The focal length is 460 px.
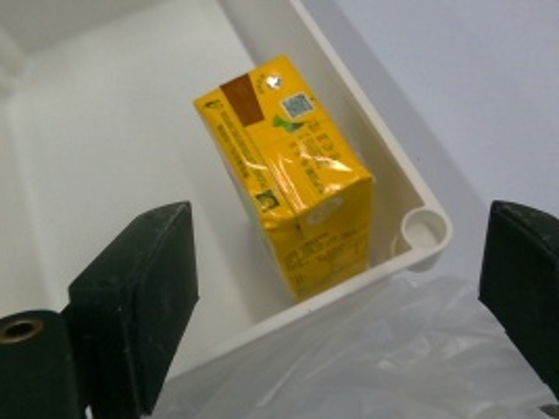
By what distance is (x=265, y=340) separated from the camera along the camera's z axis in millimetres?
166

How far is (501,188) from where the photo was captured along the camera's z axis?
25.3 centimetres

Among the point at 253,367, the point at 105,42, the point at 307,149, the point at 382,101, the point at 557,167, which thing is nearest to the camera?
the point at 307,149

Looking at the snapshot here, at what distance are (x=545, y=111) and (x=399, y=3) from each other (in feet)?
0.44

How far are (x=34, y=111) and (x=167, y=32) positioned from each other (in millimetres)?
108

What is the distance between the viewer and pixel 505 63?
29.3 cm

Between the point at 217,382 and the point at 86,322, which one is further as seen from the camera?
the point at 217,382

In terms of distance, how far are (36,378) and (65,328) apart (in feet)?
0.03

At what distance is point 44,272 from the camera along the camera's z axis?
269mm

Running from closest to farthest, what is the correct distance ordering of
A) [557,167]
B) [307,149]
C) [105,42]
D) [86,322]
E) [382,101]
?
[86,322], [307,149], [557,167], [382,101], [105,42]

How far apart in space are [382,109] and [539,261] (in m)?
0.23

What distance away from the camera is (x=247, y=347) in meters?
0.16

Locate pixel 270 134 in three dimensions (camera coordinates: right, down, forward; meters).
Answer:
(-0.003, -0.026, 0.156)

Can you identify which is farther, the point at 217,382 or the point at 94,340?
the point at 217,382

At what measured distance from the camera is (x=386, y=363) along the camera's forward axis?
0.506 feet

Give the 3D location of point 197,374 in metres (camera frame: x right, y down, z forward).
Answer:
(-0.030, 0.060, 0.166)

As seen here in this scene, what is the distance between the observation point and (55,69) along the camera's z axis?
13.46 inches

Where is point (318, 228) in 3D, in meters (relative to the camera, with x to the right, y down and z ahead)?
(0.014, 0.007, 0.161)

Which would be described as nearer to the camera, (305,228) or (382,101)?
(305,228)

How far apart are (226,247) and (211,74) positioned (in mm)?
130

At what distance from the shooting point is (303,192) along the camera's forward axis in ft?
0.48

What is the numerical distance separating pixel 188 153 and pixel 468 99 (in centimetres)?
18.2

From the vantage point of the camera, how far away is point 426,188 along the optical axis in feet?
0.56
